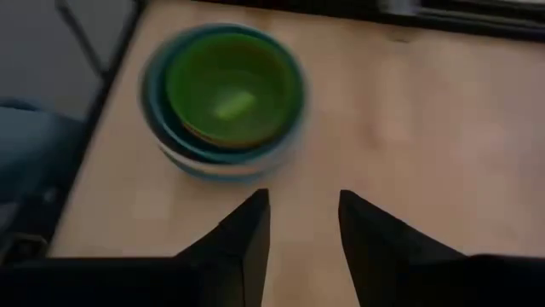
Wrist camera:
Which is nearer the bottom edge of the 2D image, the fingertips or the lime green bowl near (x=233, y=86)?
The fingertips.
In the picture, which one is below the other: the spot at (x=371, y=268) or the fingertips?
The spot at (x=371, y=268).
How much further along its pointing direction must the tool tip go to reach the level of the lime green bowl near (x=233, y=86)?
19.8cm.
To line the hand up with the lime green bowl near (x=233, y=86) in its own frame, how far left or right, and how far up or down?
5.3cm to the left, 2.1cm up.
